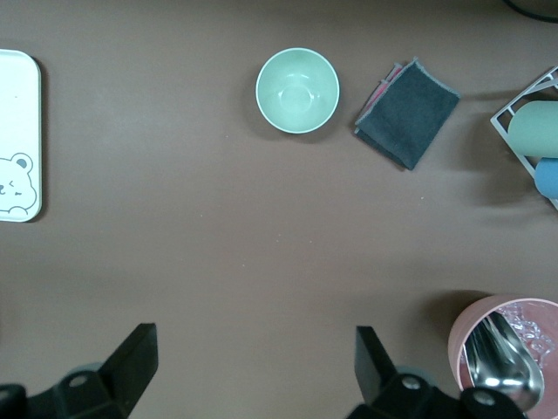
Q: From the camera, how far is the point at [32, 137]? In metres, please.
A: Approximately 0.536 m
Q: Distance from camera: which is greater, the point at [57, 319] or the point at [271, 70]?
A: The point at [57, 319]
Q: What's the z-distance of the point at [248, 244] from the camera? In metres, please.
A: Approximately 0.553 m
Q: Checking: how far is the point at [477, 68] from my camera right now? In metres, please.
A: Approximately 0.524 m
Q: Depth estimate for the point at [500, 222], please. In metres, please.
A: Approximately 0.545 m
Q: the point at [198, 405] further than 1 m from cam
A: Nope
